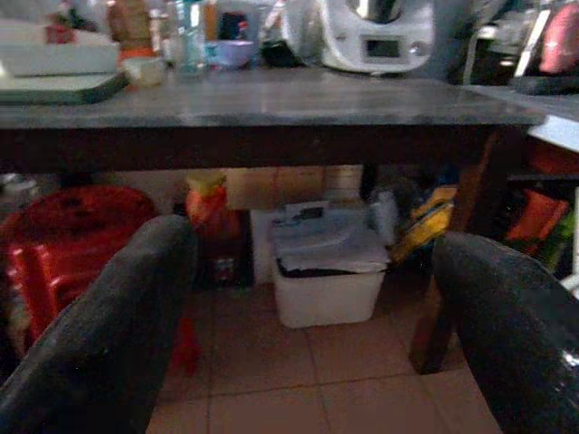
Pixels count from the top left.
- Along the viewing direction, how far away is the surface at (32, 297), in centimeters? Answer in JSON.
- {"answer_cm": 71.8}
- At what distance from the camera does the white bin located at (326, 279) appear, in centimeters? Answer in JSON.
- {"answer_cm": 102.3}
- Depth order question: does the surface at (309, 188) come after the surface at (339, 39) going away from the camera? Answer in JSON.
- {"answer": true}
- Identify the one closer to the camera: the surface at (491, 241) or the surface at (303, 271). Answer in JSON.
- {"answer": "surface at (491, 241)"}
